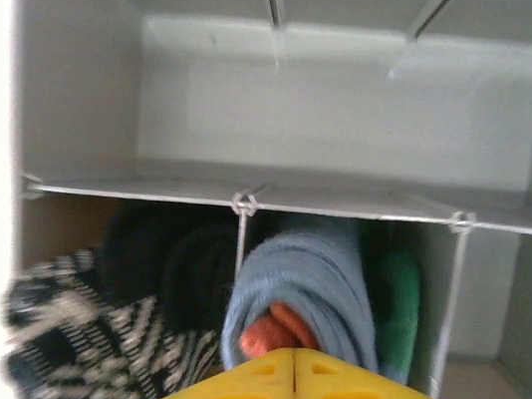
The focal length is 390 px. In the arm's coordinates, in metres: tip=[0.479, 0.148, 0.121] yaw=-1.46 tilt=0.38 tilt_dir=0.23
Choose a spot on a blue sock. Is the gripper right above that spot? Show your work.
Blue sock: pixel (315, 277)
Spot straight below the gripper: (300, 279)
Error right in the picture ≈ 0.005 m
Error up in the picture ≈ 0.022 m
Picture right, in the arm's axes = (cos(yaw), sin(yaw)) = (cos(-1.46), sin(-1.46)) = (0.111, -0.994)
Picture up, in the arm's axes = (-sin(yaw), cos(yaw)) = (0.994, 0.111)
Move = error right * picture right + error up * picture up = 0.005 * (0.111, -0.994) + 0.022 * (0.994, 0.111) = (0.022, -0.003) m
Goal = tip + move = (0.479, 0.148) + (0.022, -0.003) = (0.501, 0.145) m
Length of the move = sqrt(0.022^2 + (-0.003)^2) = 0.022 m
Lined up (within 0.02 m)? 0.022 >= 0.02, so no
